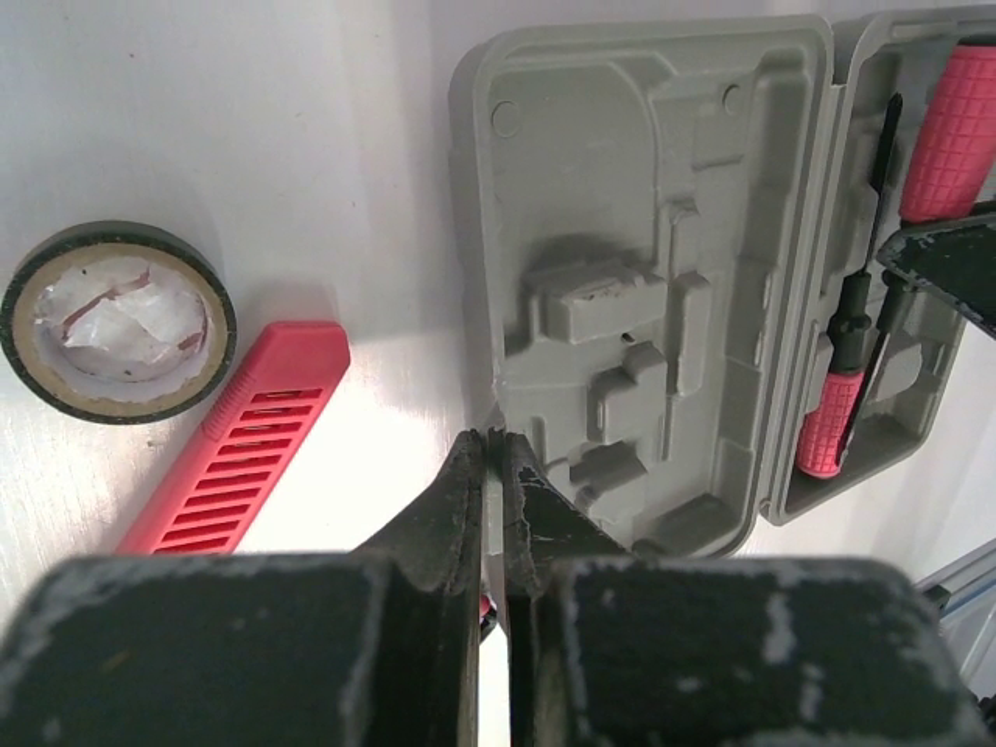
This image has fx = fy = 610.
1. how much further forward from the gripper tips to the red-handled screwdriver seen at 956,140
0.091 metres
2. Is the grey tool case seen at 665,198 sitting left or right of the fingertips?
Right
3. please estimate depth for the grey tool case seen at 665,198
0.186 metres
